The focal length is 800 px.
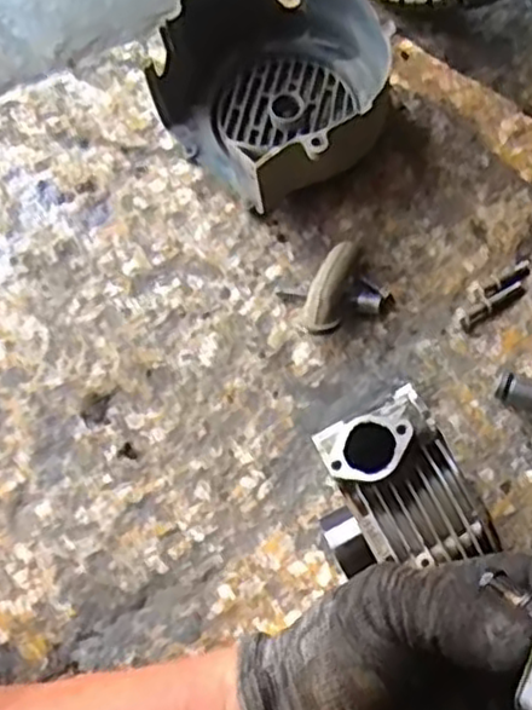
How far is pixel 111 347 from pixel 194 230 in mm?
114

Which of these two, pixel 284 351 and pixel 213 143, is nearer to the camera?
pixel 284 351

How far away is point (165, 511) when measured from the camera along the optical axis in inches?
22.63

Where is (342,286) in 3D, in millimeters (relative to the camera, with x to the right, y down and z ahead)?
(59, -52, 613)

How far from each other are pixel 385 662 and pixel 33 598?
14.26 inches

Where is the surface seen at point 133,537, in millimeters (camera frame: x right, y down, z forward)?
(-91, 128, 570)

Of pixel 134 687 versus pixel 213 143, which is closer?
pixel 134 687

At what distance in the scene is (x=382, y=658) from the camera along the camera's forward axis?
0.266 m

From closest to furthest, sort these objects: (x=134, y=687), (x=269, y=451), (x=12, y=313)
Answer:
(x=134, y=687), (x=269, y=451), (x=12, y=313)

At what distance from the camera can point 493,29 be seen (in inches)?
27.22

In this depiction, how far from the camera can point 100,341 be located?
629mm

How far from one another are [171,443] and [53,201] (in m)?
0.224

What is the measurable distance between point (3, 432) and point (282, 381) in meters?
0.204

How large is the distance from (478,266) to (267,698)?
41.6cm

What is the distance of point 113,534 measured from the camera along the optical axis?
573 millimetres

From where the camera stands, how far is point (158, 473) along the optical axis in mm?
586

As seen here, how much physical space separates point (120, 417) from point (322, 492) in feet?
0.520

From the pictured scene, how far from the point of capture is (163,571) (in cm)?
55.9

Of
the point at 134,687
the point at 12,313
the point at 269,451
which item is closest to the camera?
the point at 134,687

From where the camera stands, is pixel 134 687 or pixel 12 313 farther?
pixel 12 313

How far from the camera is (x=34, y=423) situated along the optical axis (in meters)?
0.606

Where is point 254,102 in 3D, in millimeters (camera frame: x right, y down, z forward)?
(-7, -206, 680)

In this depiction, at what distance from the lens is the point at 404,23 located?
69.8cm
